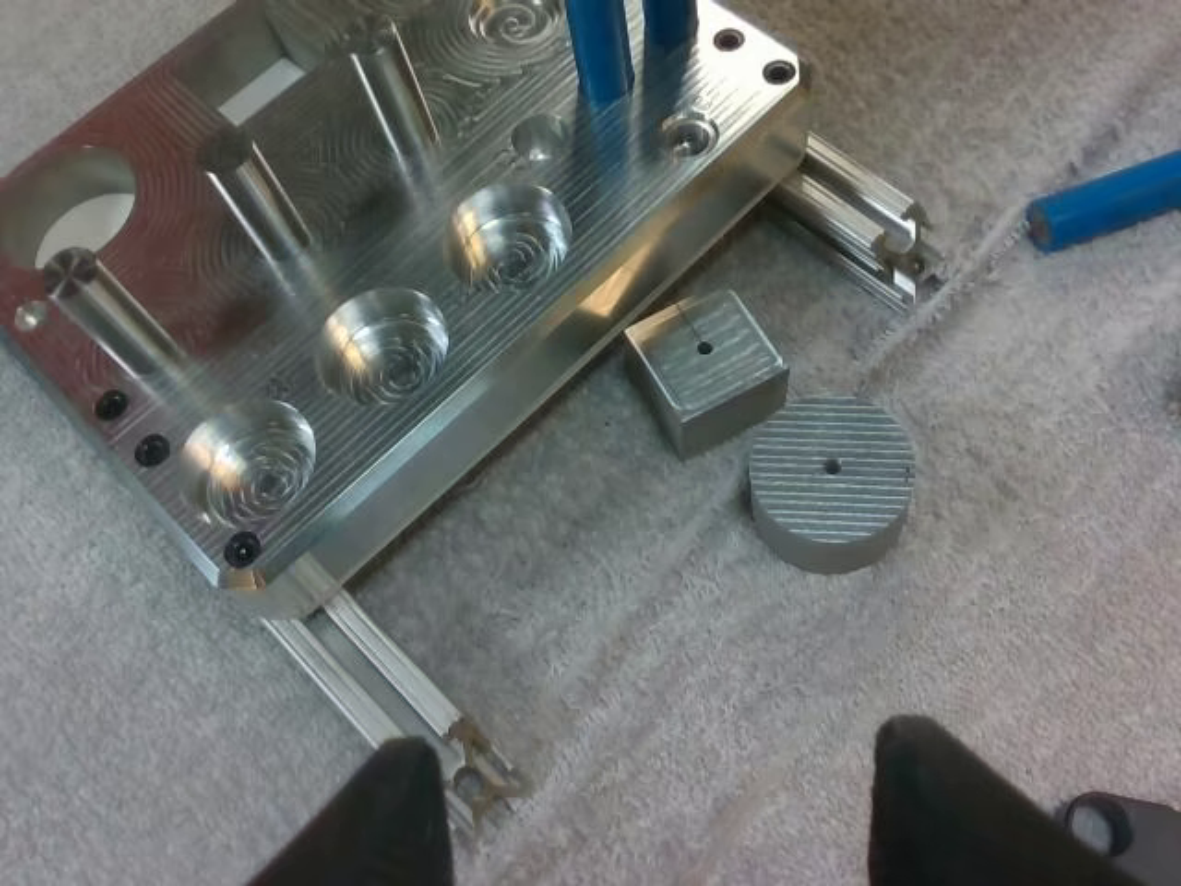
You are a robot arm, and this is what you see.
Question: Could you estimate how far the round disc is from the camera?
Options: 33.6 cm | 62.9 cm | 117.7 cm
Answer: 33.6 cm

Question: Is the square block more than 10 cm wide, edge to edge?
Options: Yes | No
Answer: No

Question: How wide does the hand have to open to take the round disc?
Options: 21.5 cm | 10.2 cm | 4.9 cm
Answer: 4.9 cm

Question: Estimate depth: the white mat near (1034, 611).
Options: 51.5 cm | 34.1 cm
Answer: 34.1 cm

